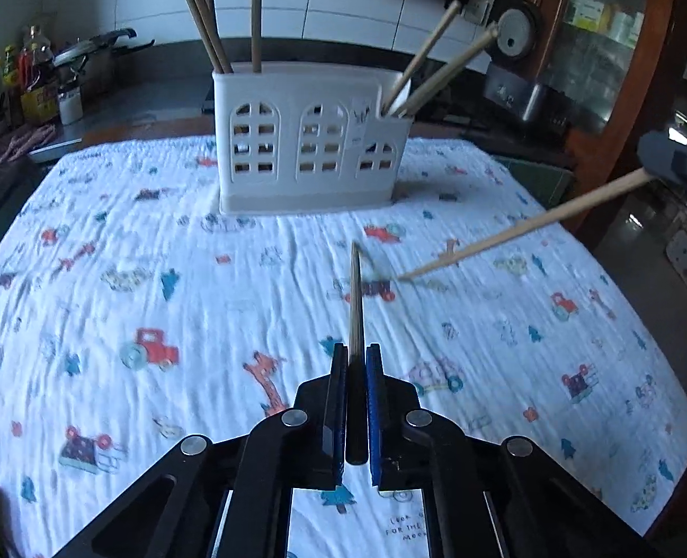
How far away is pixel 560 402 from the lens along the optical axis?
0.21 meters

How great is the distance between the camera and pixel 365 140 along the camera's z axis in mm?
293

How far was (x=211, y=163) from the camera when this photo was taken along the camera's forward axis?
38.5 cm

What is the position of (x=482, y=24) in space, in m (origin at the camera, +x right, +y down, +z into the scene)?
(0.534, -1.001, 0.906)

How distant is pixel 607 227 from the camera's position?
980 mm

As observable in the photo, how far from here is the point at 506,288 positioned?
293 millimetres

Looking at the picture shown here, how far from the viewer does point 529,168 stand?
31.24 inches

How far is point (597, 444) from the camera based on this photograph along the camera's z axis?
0.18 meters

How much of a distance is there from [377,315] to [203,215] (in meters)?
0.20

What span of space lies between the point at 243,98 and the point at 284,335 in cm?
19.4

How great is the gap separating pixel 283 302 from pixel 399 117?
0.681 feet

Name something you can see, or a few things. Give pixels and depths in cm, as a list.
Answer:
- wooden chopstick (356,295): 20.9 cm
- white cloth (143,299): 22.3 cm
- white utensil holder (305,141): 27.5 cm

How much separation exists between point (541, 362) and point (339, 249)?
0.21 m

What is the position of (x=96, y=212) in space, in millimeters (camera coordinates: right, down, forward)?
(-284, -74, 289)

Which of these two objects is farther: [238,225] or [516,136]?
[516,136]

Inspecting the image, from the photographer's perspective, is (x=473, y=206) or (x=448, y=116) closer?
(x=473, y=206)

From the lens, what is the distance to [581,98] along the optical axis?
32.58 inches

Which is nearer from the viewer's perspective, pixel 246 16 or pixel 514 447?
pixel 514 447
